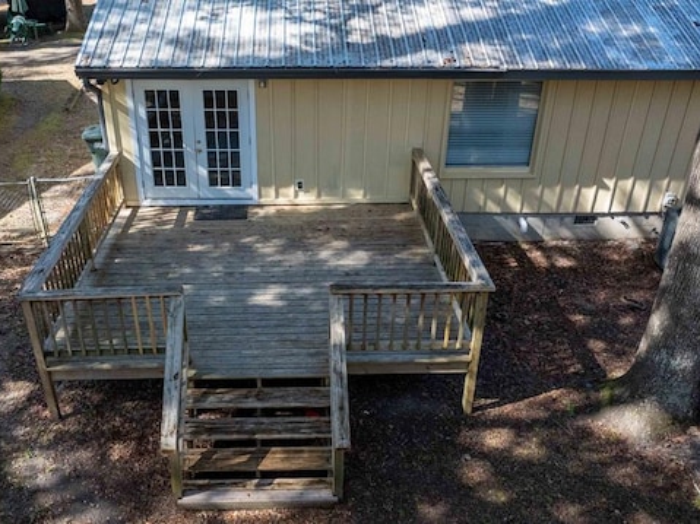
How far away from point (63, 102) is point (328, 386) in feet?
44.7

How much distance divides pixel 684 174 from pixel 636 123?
112 cm

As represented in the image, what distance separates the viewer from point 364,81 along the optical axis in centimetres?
831

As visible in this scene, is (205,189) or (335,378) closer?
(335,378)

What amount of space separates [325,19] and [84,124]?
862 centimetres

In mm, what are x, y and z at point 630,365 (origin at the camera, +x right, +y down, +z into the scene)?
(2877, 1068, 7058)

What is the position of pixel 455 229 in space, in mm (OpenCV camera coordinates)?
(1043, -321, 6714)

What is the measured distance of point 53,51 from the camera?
21201 millimetres

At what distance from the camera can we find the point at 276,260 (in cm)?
767

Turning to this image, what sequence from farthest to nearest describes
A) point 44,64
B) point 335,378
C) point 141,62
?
point 44,64, point 141,62, point 335,378

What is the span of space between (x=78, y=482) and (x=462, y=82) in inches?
250

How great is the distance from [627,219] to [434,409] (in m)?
4.99

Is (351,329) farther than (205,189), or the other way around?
(205,189)

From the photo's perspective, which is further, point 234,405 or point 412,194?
point 412,194

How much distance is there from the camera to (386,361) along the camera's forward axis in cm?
603

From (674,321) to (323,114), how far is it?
15.3 feet

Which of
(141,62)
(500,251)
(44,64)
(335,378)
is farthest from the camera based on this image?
(44,64)

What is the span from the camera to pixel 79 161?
1289cm

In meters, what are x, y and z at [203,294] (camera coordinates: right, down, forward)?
(-1.55, 0.34, 6.97)

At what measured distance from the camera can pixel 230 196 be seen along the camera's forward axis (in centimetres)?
890

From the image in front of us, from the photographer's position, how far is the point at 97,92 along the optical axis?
26.3 feet

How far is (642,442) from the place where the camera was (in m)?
6.17

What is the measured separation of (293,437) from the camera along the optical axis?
18.2 ft
